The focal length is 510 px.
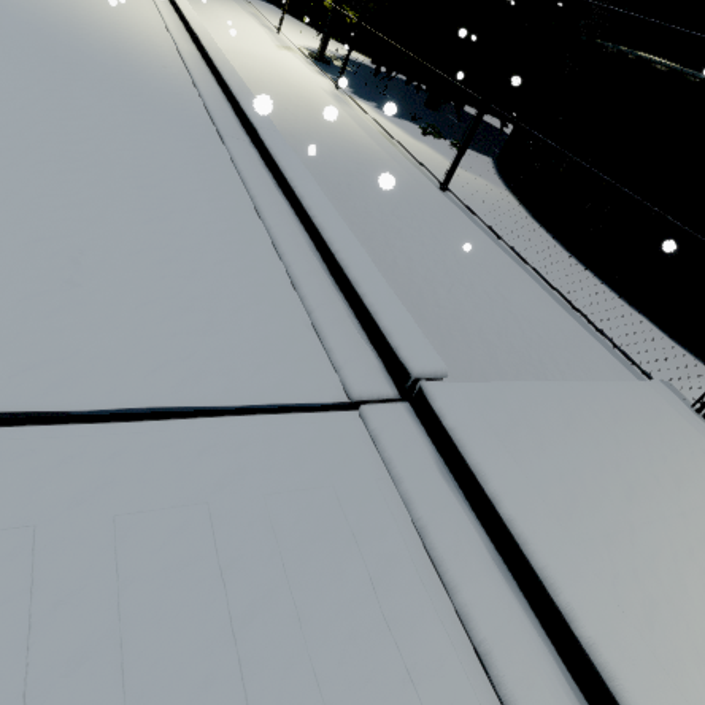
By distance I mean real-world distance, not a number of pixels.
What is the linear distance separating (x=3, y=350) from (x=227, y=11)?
16.0 metres

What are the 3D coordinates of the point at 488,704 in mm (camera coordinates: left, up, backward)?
(-605, -1541, -2378)

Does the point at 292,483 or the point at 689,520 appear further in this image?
the point at 689,520

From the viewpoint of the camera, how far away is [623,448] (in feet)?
12.8

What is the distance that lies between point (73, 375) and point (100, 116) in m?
4.06

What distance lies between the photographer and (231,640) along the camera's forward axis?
217cm

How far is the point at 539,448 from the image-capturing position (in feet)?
11.4

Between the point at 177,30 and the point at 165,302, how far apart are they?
9174 millimetres

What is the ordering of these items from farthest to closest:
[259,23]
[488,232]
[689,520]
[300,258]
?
1. [259,23]
2. [488,232]
3. [300,258]
4. [689,520]

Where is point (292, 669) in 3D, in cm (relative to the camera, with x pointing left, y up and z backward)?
(24, -127, -218)

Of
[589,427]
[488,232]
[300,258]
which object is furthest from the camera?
[488,232]

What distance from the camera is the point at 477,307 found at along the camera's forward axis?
5389 millimetres

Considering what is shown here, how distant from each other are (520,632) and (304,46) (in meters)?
16.2

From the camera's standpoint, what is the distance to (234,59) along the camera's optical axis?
1054 centimetres

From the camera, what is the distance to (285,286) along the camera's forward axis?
4.29 meters

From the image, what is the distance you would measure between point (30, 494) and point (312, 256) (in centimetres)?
306

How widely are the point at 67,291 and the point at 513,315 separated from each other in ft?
13.6

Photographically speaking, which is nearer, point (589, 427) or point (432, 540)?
point (432, 540)

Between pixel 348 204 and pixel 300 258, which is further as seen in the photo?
pixel 348 204

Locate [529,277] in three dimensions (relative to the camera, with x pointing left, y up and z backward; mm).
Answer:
(-2323, 1008, -6526)

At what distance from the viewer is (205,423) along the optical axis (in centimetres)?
292

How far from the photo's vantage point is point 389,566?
2.69 metres

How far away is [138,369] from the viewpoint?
303 centimetres
